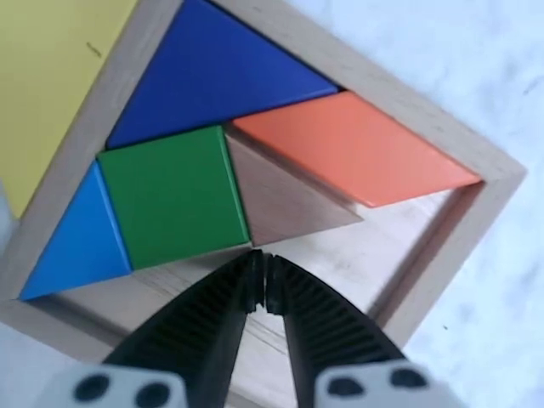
<question>How much distance separates the camera from the green square located at (171, 195), in inches? Reply in plain English.</question>
<answer>Looks like 4.4 inches.</answer>
<question>Could you tell me how far apart the green square located at (171, 195) and the dark blue large triangle located at (213, 76) really are, in inches? Reply in plain English.</question>
<answer>Estimated: 1.4 inches.</answer>
<question>At what distance from the camera does the light blue small triangle located at (77, 246) appear, in inches? Reply in plain English.</question>
<answer>Somewhere near 4.4 inches.</answer>
<question>please estimate depth for the orange parallelogram located at (357, 144)
In inches, please. Reply in plain English.</question>
<answer>Somewhere near 4.4 inches.</answer>
